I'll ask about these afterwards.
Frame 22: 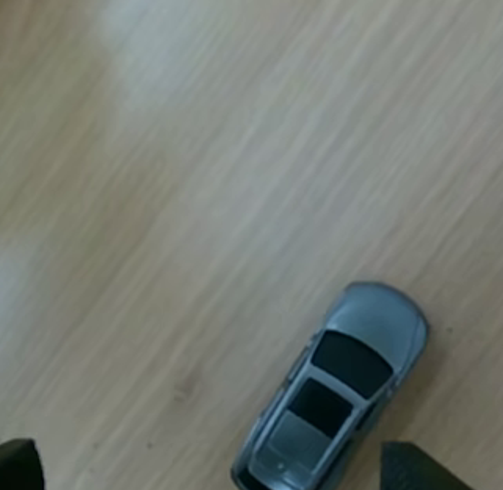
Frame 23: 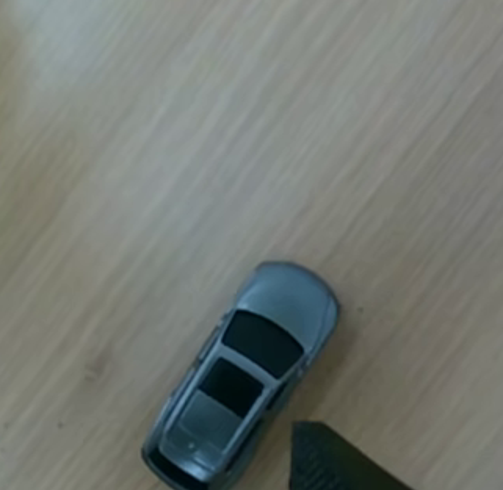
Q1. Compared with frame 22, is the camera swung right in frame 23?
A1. yes

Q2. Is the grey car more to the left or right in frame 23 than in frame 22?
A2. left

